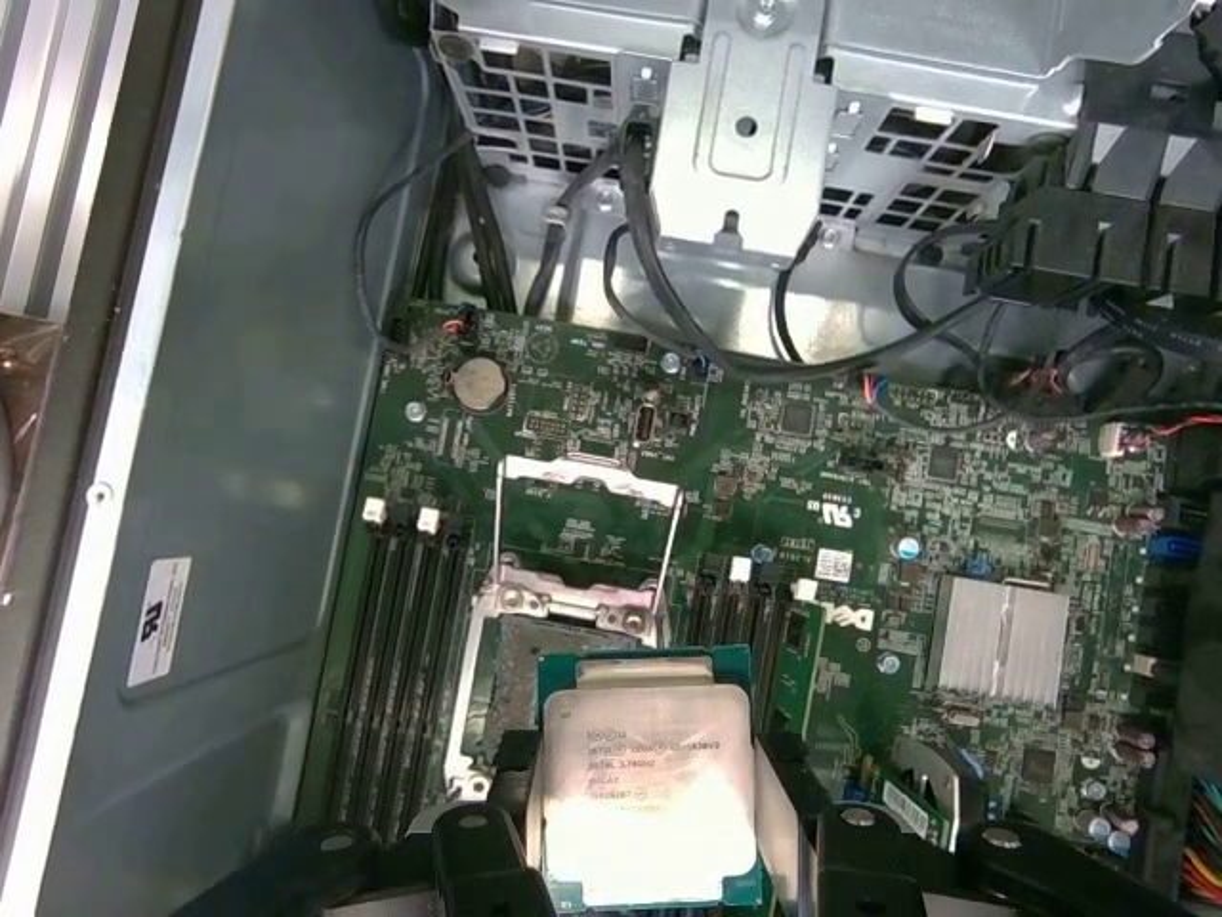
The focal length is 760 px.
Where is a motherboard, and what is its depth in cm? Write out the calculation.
Pixel: (879, 480)
Edges: (344, 558), (1135, 689)
Size in the image = √((1135 - 344)² + (689 - 558)²) = 802 px
Real size ≈ 30.4 cm
Distance = focal length × real size / size in the image = 760 × 30.4 / 802 = 28.8 cm
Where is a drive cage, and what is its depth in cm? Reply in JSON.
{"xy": [764, 115], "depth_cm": 21.7}
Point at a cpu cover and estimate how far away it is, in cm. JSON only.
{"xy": [583, 472], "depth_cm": 29.2}
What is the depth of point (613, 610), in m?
0.283
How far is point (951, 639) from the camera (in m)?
0.275
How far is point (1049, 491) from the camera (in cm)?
28.8
